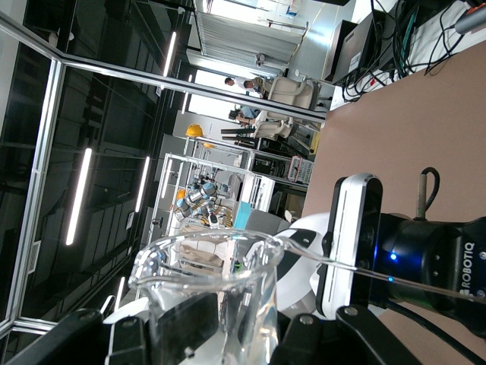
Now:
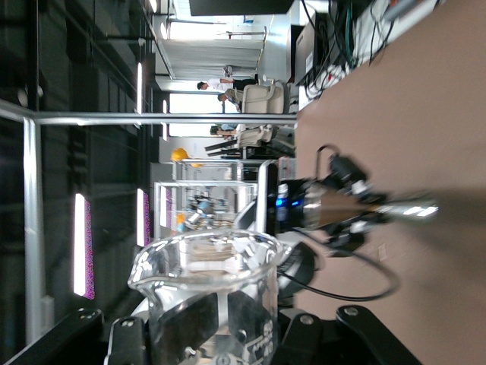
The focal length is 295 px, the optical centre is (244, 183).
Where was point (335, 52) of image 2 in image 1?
[387, 56]
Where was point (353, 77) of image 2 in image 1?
[401, 85]
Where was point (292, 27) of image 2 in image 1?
[344, 23]
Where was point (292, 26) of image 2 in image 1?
[344, 21]
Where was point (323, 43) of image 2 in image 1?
[375, 45]
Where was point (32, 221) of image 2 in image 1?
[38, 164]
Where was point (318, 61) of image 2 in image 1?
[365, 63]
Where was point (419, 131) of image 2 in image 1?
[468, 154]
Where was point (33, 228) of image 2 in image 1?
[38, 171]
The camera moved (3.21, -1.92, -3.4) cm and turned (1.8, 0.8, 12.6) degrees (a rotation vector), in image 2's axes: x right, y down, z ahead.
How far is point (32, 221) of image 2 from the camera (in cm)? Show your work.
Match in image 1: (38, 164)
Lens distortion: small
Corrected for the turn = (38, 164) rotated by (-1.8, -0.8, -12.6) degrees = (33, 219)
Parallax in y = 219 - 221 = -2 px, too small to triangulate
Depth ~ 124.3 cm
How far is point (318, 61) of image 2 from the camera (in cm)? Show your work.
Match in image 1: (365, 63)
Lens distortion: small
Corrected for the turn = (365, 63) rotated by (-1.8, -0.8, -12.6) degrees = (331, 52)
Parallax in x = 331 - 318 = 13 px
Pixels from centre = 331 - 244 = 87 px
Depth = (focal length * move right - pixels from centre * move ahead) / parallax = (295 * 3.21 - 87 * (-3.4)) / 13 = (946.95 - (-295.8)) / 13 = 1242.75 / 13 = 95.6 cm
